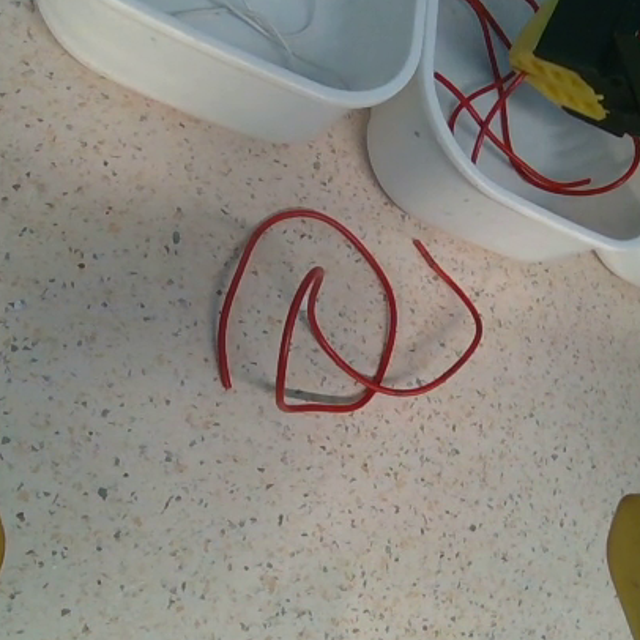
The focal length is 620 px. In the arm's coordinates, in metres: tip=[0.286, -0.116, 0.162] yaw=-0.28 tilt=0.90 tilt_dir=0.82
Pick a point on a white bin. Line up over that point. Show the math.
White bin: pixel (202, 63)
Where the gripper would land: (95, 504)
Gap right in the picture ≈ 0.010 m
Gap up in the picture ≈ 0.153 m
Picture right, in the arm's axes = (cos(yaw), sin(yaw)) = (cos(-0.28), sin(-0.28)) = (0.961, -0.276)
Picture up, in the arm's axes = (-sin(yaw), cos(yaw)) = (0.276, 0.961)
Move = gap right * picture right + gap up * picture up = 0.010 * (0.961, -0.276) + 0.153 * (0.276, 0.961) = (0.052, 0.144) m
New position = tip + move = (0.286, -0.116) + (0.052, 0.144) = (0.338, 0.028) m
Length of the move = sqrt(0.052^2 + 0.144^2) = 0.153 m
Lined up already (within 0.02 m)? 0.153 >= 0.02, so no
